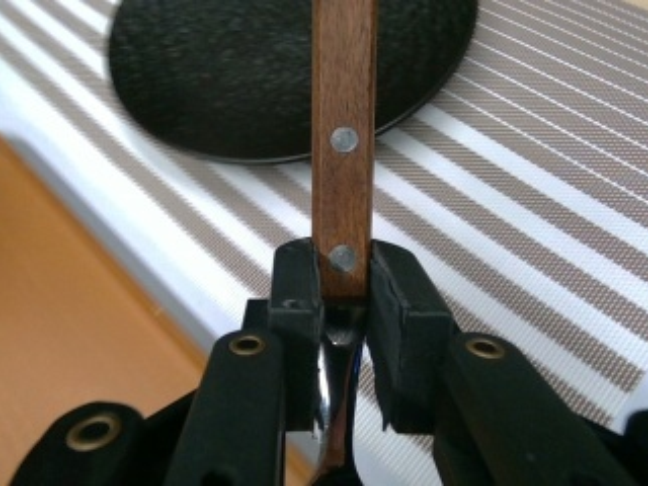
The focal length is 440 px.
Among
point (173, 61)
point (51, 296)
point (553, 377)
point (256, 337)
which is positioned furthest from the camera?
point (173, 61)

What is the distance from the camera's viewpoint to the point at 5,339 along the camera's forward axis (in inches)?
8.03

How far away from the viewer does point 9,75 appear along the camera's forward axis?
281mm

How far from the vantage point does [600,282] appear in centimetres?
19.4

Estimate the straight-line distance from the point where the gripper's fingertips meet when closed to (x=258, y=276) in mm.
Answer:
102

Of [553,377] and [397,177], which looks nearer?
[553,377]

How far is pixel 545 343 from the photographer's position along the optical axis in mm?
186

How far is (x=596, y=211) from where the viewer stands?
0.678ft

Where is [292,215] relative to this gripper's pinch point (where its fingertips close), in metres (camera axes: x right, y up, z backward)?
(-0.018, 0.020, -0.107)

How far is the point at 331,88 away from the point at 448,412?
0.062 meters

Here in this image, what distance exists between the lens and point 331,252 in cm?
9.2

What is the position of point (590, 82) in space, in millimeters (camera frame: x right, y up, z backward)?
(137, 83, -235)

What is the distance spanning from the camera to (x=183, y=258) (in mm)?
216

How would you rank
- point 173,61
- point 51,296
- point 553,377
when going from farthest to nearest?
point 173,61, point 51,296, point 553,377

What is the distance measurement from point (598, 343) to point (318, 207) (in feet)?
0.505

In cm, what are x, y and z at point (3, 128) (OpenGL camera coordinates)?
(-20.2, 7.2, -26.3)

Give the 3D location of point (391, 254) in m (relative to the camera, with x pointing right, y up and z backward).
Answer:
(0.014, -0.002, -0.093)

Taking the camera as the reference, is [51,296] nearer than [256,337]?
No

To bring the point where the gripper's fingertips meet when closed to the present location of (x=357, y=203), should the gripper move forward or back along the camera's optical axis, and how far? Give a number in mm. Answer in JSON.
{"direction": "back", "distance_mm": 23}

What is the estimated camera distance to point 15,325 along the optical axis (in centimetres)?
20.7

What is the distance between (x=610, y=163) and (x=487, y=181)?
2.26 inches

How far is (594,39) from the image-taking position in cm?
24.8

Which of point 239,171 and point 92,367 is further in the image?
point 239,171

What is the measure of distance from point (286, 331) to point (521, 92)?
0.219 meters

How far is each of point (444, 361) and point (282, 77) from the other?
212 millimetres

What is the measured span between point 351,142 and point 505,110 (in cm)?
17.7

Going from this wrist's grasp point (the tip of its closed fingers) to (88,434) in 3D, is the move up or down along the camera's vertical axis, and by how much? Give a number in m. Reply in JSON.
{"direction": "down", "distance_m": 0.018}
